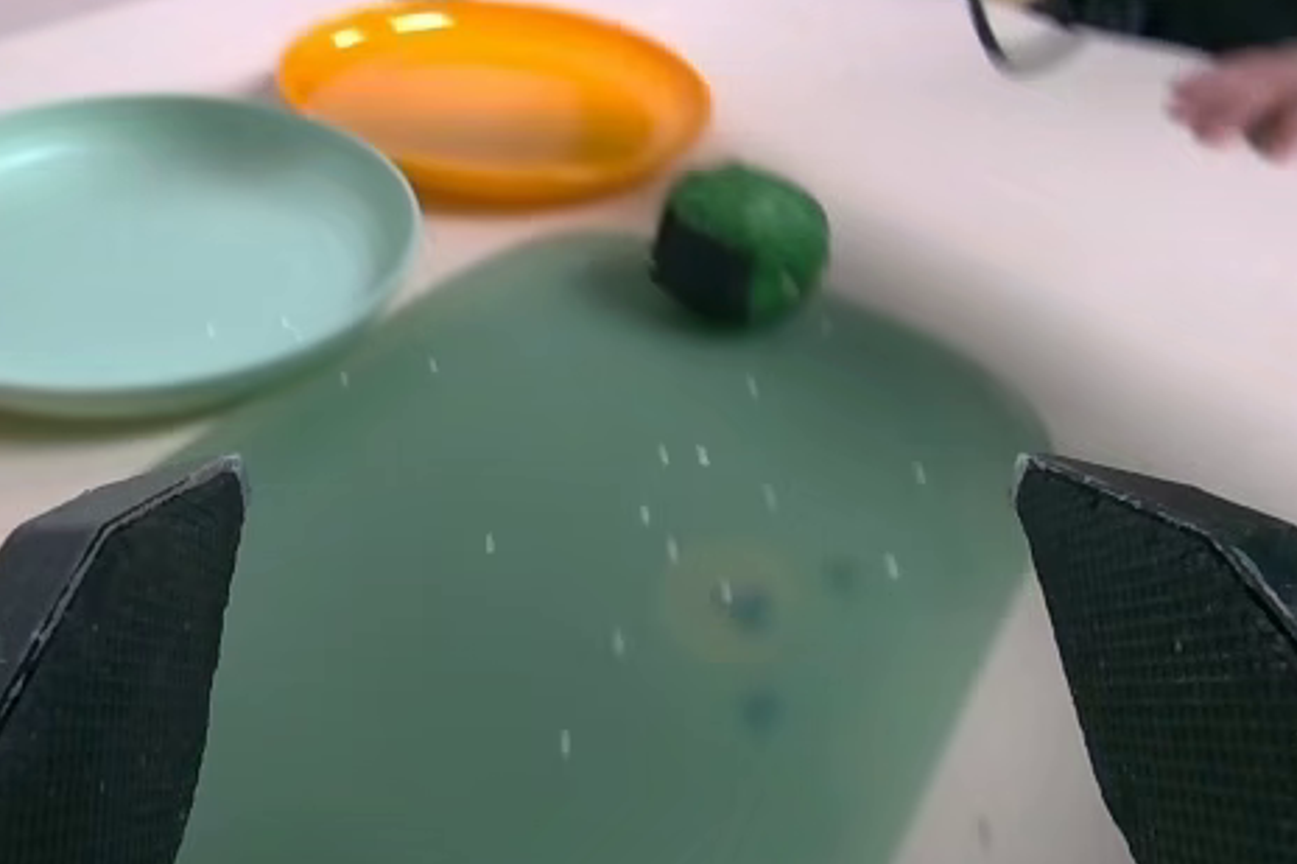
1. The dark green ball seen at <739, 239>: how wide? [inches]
I'd say 2.2 inches.
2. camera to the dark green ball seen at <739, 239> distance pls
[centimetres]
34.7 centimetres, roughly.
